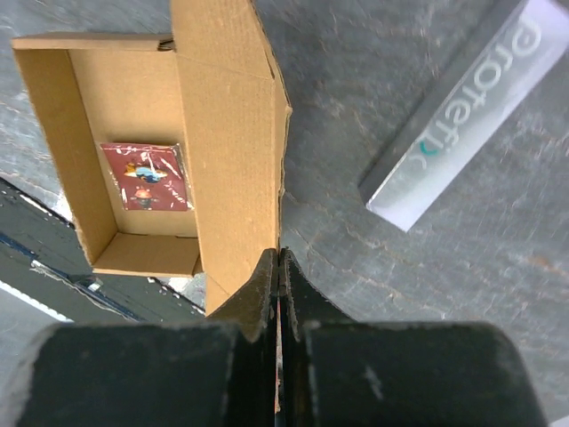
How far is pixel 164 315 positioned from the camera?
0.388 m

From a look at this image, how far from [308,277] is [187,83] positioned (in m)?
0.232

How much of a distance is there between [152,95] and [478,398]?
280mm

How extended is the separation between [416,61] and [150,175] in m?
0.228

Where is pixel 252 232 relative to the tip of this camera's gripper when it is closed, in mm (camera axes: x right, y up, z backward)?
(-15, 8, -47)

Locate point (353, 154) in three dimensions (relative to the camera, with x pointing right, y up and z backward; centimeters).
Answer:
(5.9, 5.0, -29.1)

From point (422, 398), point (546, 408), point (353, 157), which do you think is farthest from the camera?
point (546, 408)

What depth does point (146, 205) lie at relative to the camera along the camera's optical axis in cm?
30.9

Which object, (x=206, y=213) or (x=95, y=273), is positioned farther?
(x=95, y=273)

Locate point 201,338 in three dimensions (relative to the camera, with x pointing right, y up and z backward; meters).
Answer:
(-0.008, -0.012, -0.033)

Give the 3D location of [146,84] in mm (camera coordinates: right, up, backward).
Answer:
(-102, 96, -256)

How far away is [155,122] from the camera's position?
0.898 feet

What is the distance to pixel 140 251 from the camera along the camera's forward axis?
30.7cm

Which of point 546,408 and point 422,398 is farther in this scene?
point 546,408

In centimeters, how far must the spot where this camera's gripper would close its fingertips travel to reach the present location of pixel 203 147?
8.2

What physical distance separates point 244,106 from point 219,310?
0.103m

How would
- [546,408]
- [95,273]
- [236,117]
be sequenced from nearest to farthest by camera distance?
[236,117]
[95,273]
[546,408]

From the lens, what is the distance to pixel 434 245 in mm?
327

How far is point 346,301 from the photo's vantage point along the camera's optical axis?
1.195 feet

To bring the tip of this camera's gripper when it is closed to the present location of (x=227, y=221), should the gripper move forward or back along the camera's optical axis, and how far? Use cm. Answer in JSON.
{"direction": "forward", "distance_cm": 5.8}

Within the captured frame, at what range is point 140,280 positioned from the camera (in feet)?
1.202

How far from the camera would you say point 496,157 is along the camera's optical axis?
28.5 centimetres

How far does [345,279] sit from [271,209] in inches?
7.89

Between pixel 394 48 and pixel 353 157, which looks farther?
pixel 353 157

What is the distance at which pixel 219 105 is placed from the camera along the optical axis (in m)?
0.169

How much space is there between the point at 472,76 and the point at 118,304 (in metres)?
0.392

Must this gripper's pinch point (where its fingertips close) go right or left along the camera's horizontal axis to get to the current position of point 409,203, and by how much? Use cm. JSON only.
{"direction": "right", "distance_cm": 9.9}
